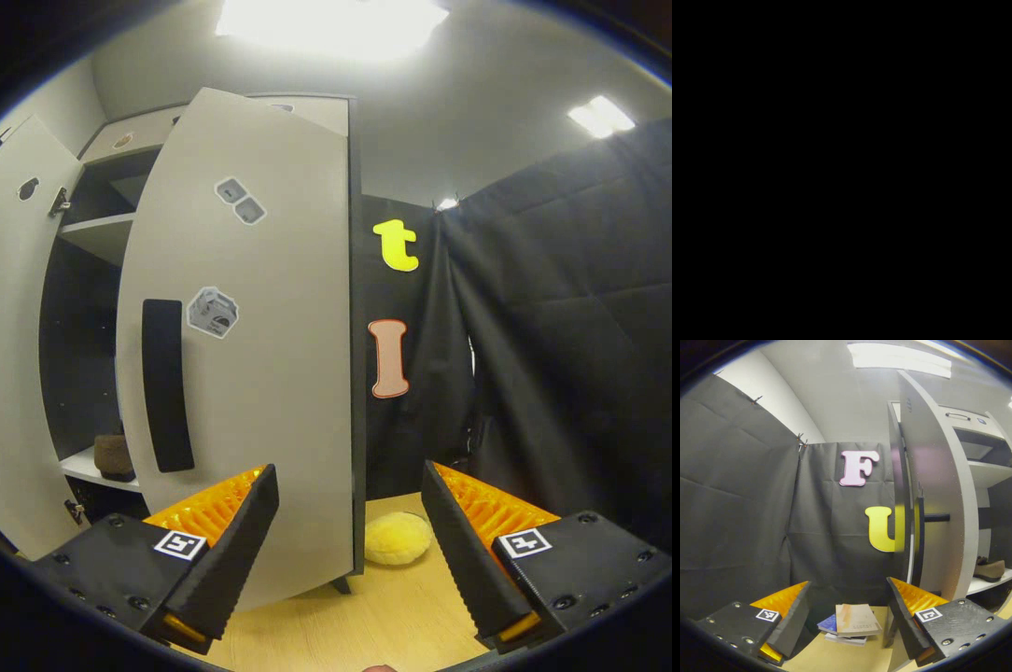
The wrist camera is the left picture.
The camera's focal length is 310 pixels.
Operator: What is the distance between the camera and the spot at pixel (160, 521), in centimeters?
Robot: 7.3 cm
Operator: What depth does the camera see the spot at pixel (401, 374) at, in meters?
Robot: 1.089 m
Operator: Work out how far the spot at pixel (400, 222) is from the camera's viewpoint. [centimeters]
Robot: 121.1 cm
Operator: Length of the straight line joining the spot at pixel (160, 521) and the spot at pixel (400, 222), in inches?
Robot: 53.3 in
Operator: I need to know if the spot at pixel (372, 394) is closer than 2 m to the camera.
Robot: Yep
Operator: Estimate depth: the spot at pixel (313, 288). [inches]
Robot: 12.3 in
